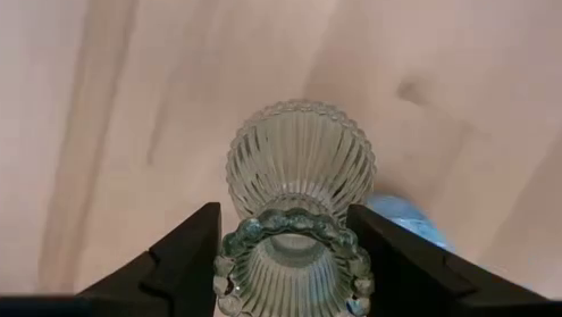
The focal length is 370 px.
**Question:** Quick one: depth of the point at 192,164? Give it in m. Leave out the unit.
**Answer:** 0.207

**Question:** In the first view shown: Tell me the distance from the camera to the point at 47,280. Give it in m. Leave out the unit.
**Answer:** 0.229

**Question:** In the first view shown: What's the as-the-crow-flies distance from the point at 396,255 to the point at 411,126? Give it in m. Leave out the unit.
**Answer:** 0.141

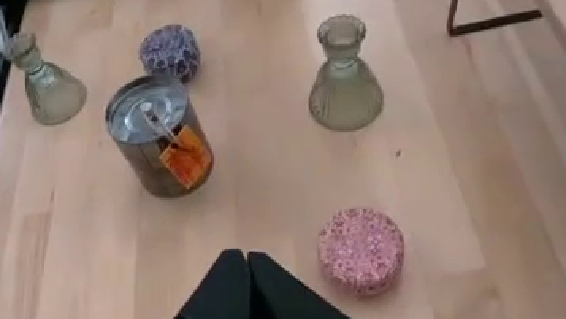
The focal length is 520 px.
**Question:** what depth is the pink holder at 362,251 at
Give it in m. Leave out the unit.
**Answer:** 0.385

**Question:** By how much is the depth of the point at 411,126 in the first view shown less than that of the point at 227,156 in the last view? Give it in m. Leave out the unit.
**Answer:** 0.292

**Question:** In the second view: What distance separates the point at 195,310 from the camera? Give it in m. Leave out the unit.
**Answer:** 0.075

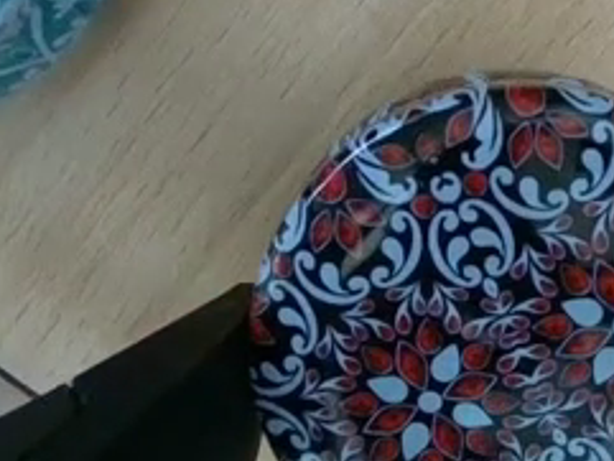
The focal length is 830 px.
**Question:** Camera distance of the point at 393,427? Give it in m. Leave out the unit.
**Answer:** 0.093

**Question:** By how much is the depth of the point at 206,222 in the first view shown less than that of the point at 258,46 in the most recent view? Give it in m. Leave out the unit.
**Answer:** 0.042

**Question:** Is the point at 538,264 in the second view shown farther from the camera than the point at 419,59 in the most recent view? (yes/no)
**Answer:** yes

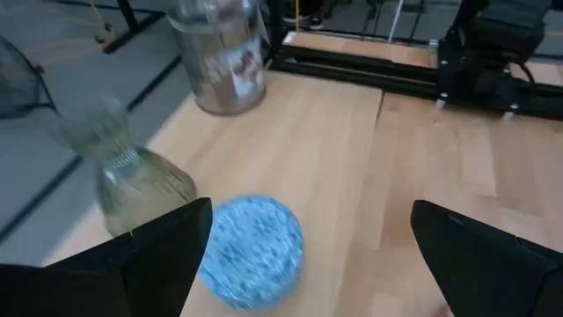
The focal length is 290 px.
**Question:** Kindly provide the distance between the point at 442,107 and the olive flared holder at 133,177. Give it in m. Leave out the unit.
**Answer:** 0.497

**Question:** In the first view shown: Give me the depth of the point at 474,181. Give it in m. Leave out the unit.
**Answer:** 0.219

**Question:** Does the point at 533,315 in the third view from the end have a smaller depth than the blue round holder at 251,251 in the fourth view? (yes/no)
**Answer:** no

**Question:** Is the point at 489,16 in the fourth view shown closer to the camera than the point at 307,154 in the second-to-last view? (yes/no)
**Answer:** no

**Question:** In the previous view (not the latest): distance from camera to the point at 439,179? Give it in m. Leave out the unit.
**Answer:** 0.086

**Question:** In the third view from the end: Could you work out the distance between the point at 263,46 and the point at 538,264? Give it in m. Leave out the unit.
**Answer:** 0.335

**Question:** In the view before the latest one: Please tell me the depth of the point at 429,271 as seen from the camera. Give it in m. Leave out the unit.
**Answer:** 0.088

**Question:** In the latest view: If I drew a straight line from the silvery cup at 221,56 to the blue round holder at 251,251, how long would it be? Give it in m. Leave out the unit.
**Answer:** 0.162

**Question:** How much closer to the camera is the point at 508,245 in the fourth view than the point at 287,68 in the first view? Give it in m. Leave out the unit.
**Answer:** 0.123

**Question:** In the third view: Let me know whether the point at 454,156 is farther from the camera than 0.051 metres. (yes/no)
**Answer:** yes

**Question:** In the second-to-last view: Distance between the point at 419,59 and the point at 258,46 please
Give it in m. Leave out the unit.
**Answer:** 0.025

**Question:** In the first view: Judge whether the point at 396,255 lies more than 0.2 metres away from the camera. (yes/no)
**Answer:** no

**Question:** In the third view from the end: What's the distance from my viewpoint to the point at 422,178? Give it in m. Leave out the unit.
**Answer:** 0.458

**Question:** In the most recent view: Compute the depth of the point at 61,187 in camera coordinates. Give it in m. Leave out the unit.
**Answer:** 1.452

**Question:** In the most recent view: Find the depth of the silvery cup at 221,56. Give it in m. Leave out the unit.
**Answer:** 0.236

